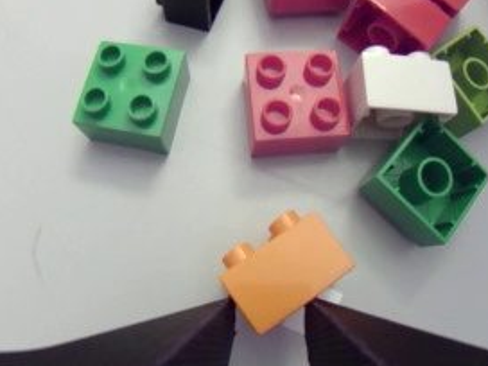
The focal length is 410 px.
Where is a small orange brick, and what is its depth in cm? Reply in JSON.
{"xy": [286, 275], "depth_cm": 10.1}
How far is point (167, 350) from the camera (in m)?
0.062
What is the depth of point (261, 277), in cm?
10.1
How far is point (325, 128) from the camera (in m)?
0.126
